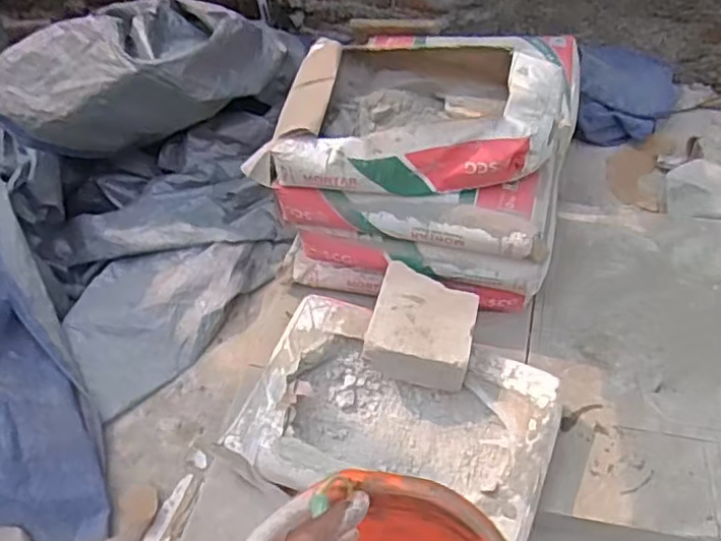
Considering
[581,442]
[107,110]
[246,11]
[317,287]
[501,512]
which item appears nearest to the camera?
[501,512]

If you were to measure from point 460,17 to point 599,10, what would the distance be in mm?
420

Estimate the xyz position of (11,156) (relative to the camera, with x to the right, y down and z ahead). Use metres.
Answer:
(-0.892, -0.294, 1.772)

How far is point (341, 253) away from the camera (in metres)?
1.483

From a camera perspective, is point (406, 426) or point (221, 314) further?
point (221, 314)

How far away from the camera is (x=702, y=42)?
74.64 inches

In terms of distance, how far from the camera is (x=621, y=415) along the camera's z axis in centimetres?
134.6

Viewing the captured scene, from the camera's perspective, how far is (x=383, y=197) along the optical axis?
1.326 meters

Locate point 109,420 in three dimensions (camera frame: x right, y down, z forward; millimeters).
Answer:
(-592, 355, 1619)

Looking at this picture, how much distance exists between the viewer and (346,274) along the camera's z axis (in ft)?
4.937

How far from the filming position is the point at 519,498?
114.7cm

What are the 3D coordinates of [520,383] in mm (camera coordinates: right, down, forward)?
(312, 222, 1282)

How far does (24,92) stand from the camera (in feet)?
5.488

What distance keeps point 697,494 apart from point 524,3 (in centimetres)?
144.8

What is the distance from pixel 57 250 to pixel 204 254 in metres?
0.459

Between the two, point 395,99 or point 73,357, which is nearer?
point 395,99

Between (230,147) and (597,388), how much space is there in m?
1.171

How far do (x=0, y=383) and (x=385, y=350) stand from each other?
2.761ft

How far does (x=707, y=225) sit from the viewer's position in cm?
160.0

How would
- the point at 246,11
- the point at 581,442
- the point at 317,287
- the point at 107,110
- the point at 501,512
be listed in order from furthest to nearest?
the point at 246,11, the point at 107,110, the point at 317,287, the point at 581,442, the point at 501,512

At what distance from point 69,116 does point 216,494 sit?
984mm

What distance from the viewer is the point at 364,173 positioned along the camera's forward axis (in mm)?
1285
